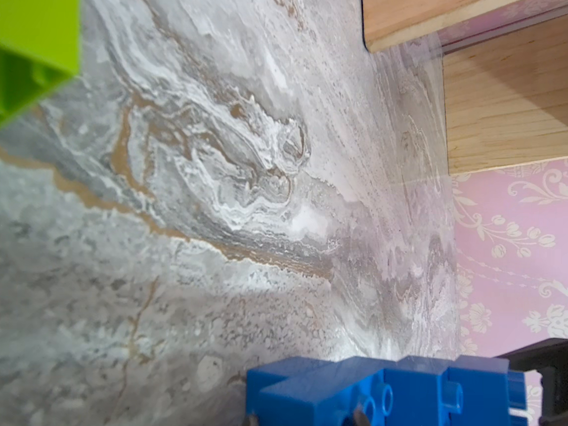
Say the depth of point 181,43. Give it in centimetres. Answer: 10.9 cm
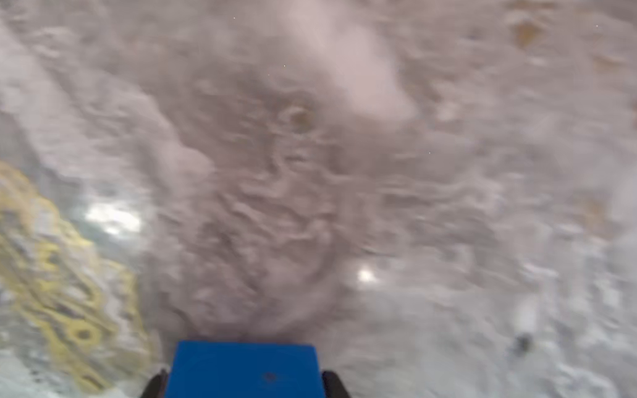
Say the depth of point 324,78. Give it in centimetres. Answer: 8.4 cm
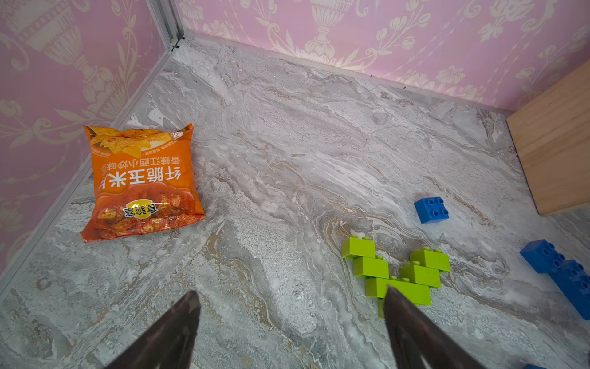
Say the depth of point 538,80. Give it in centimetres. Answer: 40.8 cm
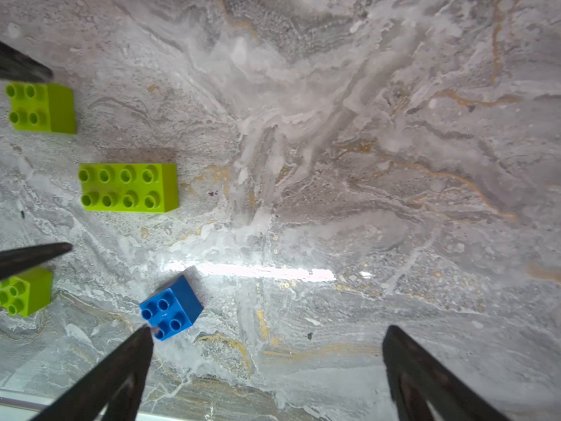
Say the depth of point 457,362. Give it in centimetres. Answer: 17.8 cm
